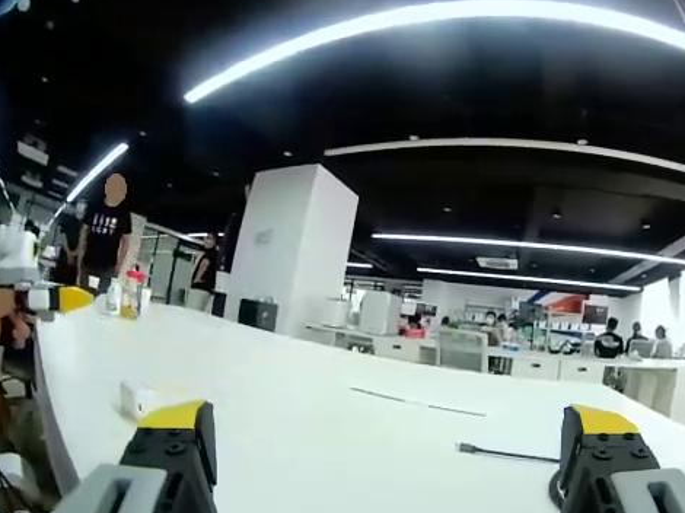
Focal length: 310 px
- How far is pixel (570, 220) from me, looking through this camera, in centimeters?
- 364.3 cm or so.
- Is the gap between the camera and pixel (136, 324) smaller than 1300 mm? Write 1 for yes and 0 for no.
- 1
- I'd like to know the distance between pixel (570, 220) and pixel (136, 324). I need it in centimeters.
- Roughly 498.7 cm.
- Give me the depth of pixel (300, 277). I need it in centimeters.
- Its depth is about 341.1 cm.
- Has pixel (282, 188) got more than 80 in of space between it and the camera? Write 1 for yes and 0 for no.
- 1
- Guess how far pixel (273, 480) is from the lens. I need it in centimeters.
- Around 22.4 cm.
